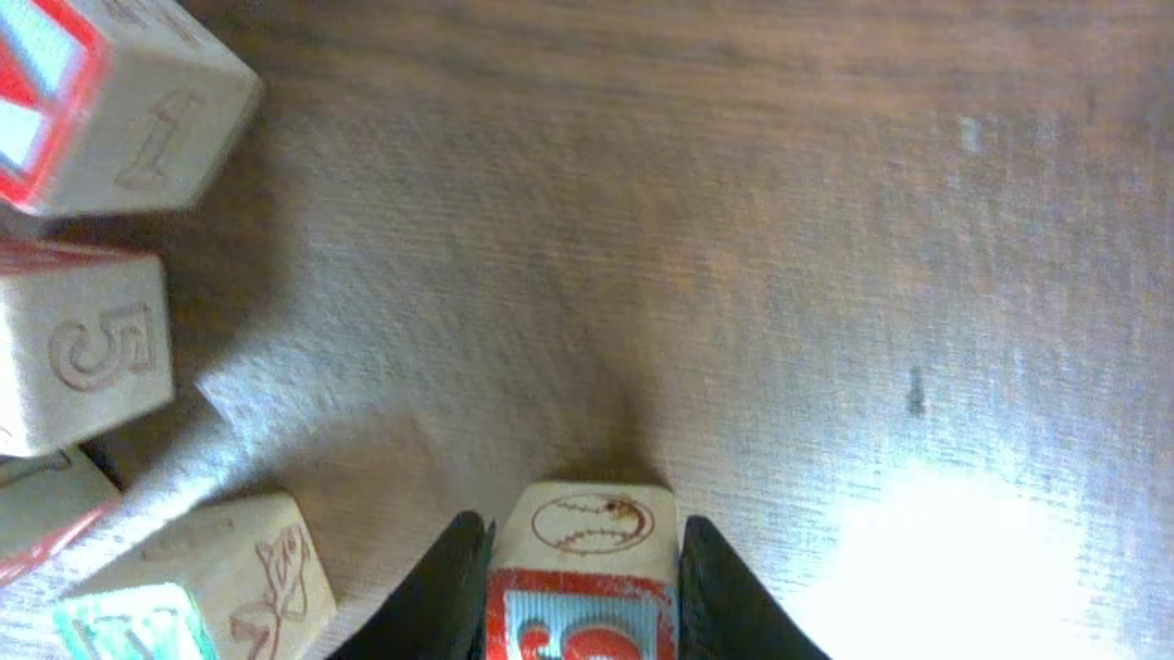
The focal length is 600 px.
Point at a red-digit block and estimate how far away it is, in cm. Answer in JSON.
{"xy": [580, 605], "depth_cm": 8.0}
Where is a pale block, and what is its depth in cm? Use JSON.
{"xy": [213, 593], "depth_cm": 10.2}
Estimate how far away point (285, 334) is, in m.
0.118
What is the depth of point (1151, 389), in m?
0.098
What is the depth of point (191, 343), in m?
0.121
